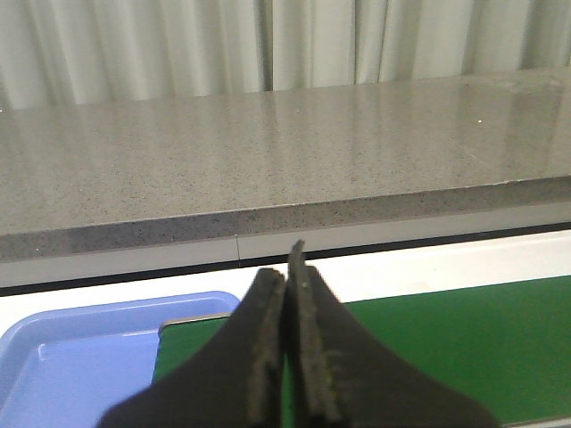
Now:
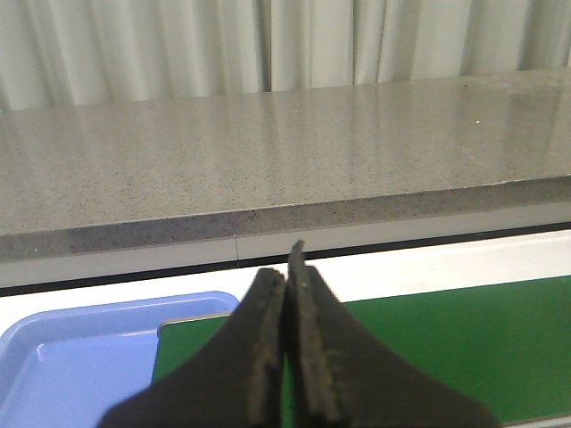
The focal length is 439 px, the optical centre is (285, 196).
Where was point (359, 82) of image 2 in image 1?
[360, 81]
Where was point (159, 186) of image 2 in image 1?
[160, 186]
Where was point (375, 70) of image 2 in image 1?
[376, 70]
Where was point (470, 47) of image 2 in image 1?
[472, 46]
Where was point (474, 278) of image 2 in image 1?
[475, 278]
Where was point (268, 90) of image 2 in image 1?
[270, 89]
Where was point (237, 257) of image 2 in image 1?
[238, 257]
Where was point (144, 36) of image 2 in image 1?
[146, 35]
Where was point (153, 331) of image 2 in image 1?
[154, 331]
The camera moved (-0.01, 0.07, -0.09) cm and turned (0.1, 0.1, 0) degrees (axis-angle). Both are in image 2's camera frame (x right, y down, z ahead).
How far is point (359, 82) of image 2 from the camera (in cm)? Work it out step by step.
Match in image 1: (360, 81)
Lens distortion: small
Without the rotation = (360, 81) rotated by (-0.1, -0.1, 0) degrees = (359, 82)
Parallax in x = 359 - 359 = 0 px, too small to triangulate
Depth ≈ 115.2 cm
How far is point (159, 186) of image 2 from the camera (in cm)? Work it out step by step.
Match in image 1: (160, 186)
Lens distortion: small
Without the rotation = (160, 186) rotated by (-0.1, -0.1, 0) degrees = (159, 187)
Parallax in y = 187 - 186 = 1 px, too small to triangulate
Depth ≈ 64.2 cm
